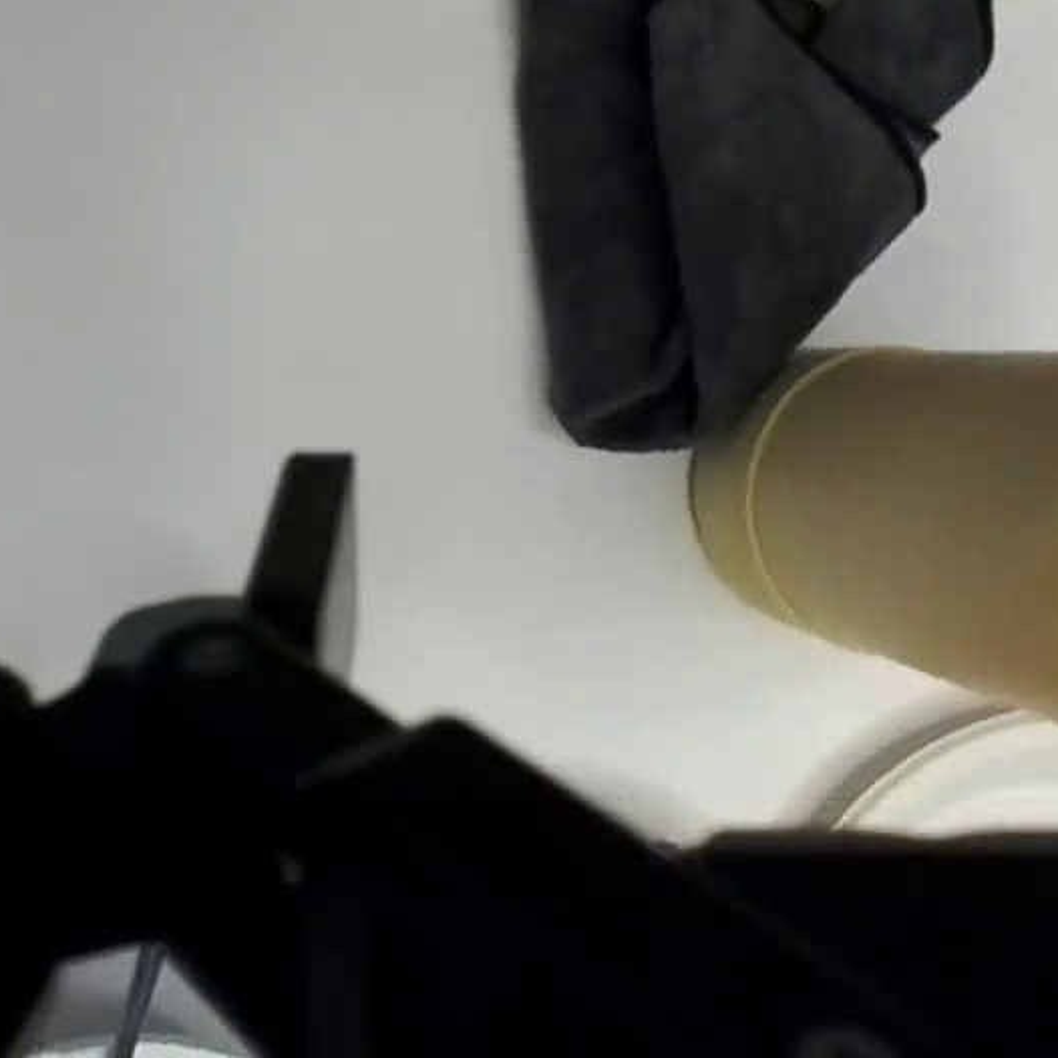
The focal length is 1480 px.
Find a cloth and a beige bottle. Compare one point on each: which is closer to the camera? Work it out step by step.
Cloth: pixel (739, 105), depth ≈ 44.6 cm
Beige bottle: pixel (926, 491), depth ≈ 35.0 cm
Comparison: 35.0 < 44.6
Answer: beige bottle
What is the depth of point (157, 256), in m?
0.44
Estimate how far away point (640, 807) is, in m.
0.48
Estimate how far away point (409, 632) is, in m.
0.46
